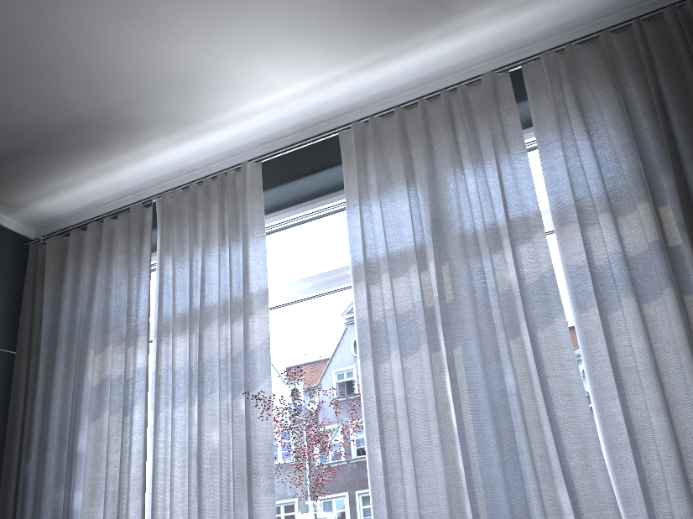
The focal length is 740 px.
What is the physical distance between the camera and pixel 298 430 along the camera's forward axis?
3204 mm

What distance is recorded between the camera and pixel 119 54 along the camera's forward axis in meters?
3.30

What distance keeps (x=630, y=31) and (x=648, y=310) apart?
3.97ft

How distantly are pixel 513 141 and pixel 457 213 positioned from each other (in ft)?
1.26

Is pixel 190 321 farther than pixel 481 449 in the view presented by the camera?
Yes

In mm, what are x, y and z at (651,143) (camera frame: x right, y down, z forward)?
(1165, -442, 2866)

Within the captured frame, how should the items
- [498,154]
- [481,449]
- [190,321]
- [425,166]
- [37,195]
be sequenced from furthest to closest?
[37,195] → [190,321] → [425,166] → [498,154] → [481,449]

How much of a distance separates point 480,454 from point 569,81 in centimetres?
157

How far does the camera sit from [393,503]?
9.06 feet

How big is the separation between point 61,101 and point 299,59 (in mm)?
1166

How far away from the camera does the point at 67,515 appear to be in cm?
350

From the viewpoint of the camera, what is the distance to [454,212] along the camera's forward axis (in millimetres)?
3150

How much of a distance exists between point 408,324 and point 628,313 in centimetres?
84

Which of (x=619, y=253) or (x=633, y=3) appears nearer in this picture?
(x=619, y=253)

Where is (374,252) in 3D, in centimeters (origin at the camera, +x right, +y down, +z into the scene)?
(12, -3, 321)

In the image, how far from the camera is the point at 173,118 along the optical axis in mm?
3747

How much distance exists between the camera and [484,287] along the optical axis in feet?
9.53

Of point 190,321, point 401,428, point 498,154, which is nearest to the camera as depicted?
point 401,428

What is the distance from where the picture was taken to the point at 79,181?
13.8ft

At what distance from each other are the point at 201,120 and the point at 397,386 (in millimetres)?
1733

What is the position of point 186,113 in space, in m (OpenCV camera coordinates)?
(-0.80, -0.73, 3.72)

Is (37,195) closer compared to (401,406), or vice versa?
(401,406)

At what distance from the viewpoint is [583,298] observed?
2.76m
